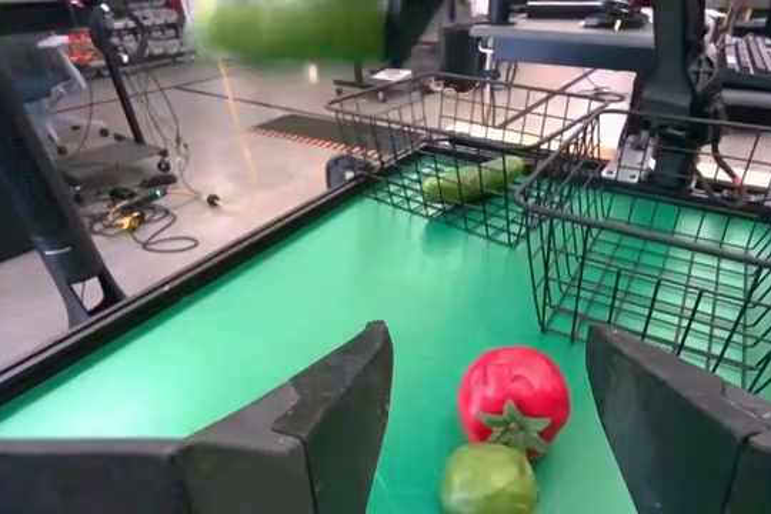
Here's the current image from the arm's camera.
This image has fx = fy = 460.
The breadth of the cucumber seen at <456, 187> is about 1.7 inches.
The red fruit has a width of 2.6 inches.
